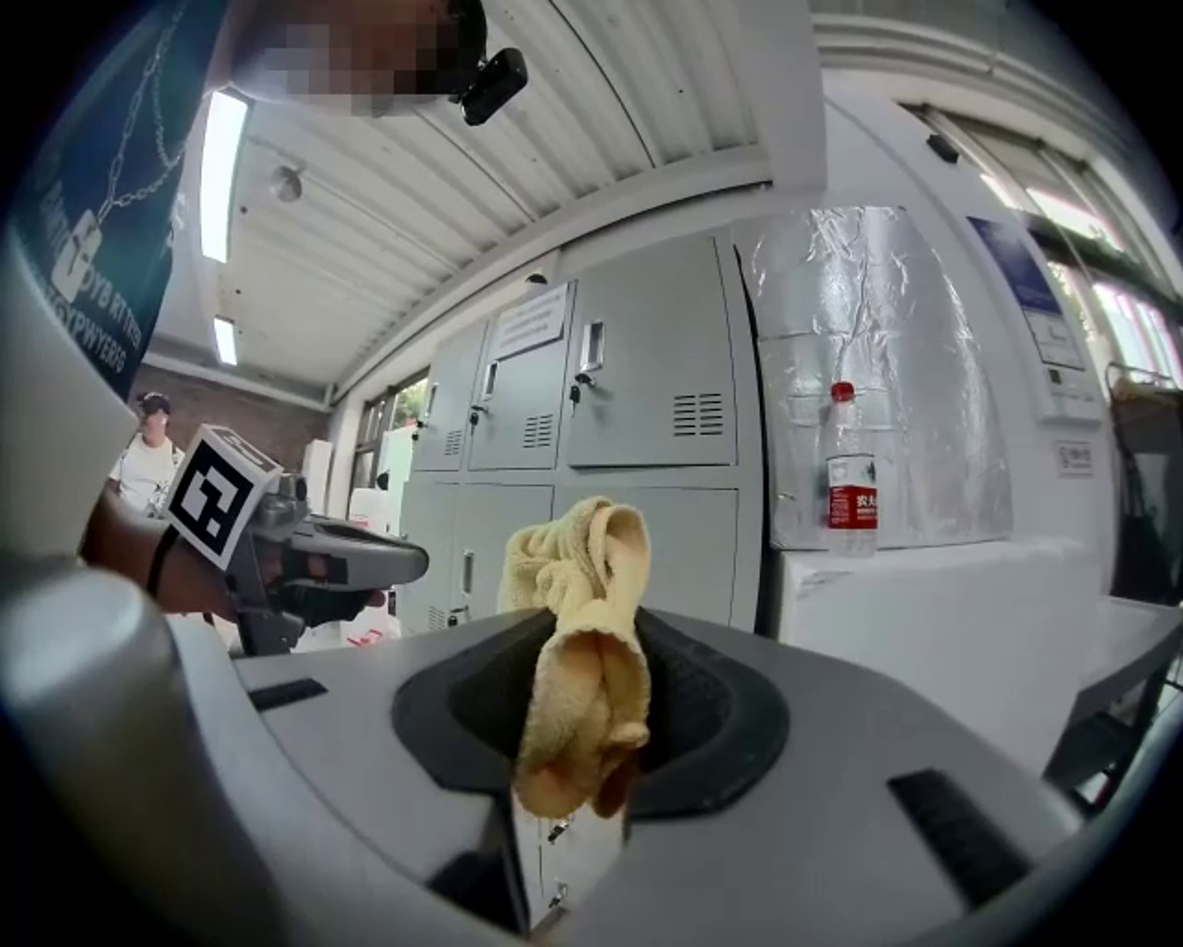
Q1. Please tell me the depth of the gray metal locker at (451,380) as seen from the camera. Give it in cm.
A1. 73.4 cm

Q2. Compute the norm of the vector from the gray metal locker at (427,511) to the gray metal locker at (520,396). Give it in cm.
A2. 40.3 cm

